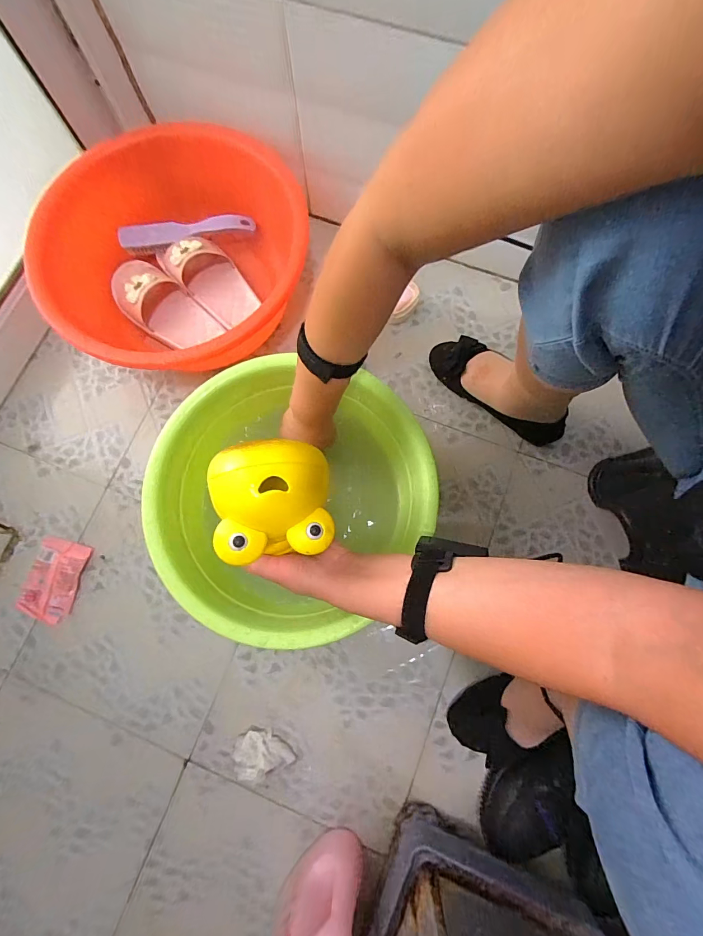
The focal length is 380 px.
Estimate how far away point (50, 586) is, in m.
0.562
